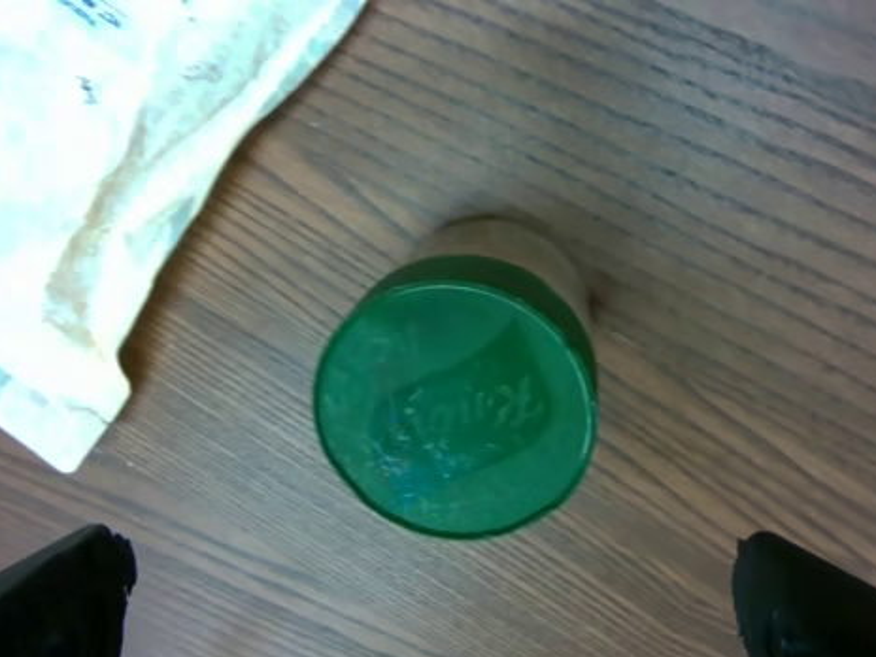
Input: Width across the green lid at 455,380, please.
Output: 0.063 m.
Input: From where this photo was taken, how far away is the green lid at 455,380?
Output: 0.136 m.
